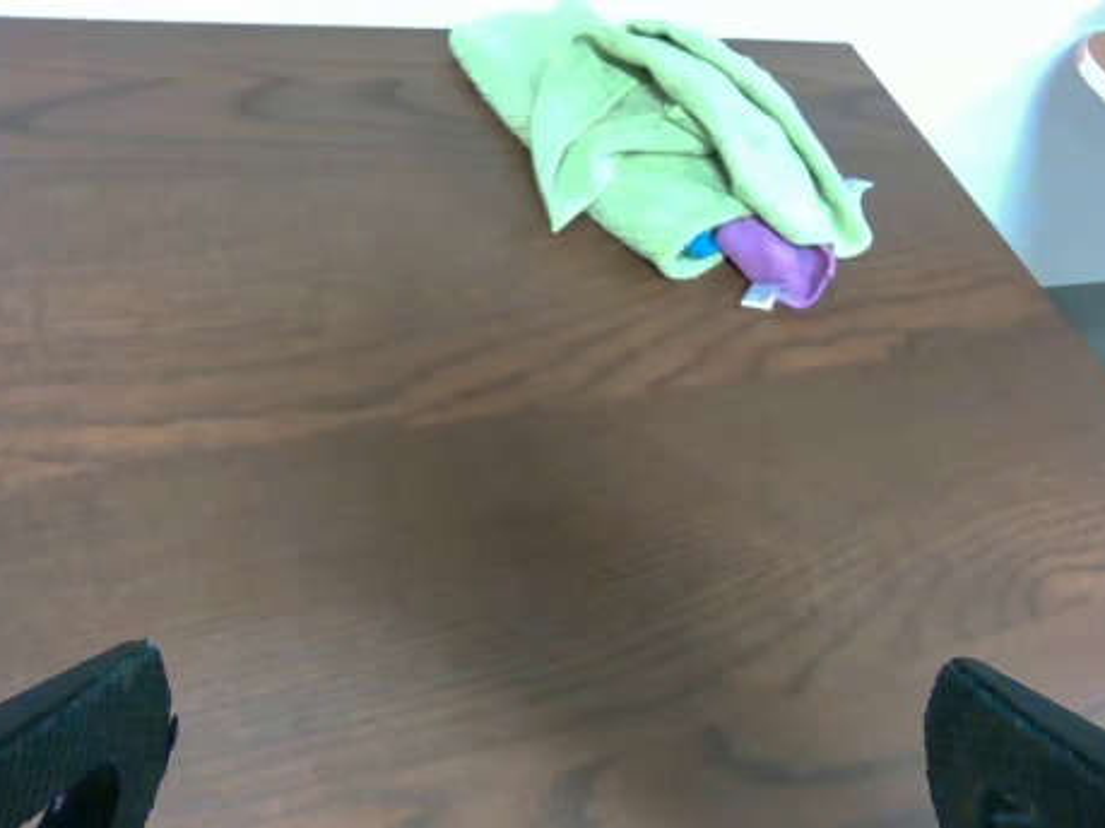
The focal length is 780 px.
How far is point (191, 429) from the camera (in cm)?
37.7
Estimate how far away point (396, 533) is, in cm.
37.1
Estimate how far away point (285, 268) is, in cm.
44.1
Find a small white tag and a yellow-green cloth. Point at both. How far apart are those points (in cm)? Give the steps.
Small white tag: at (759, 297), depth: about 49.0 cm
Yellow-green cloth: at (663, 131), depth: about 47.9 cm
Gap in the image plane: about 11.8 cm
Depth gap = 49.0 - 47.9 = 1.1 cm
Straight-line distance = sqrt(gap in the image plane^2 + depth gap^2) = sqrt(11.8^2 + 1.1^2) = 11.9 cm
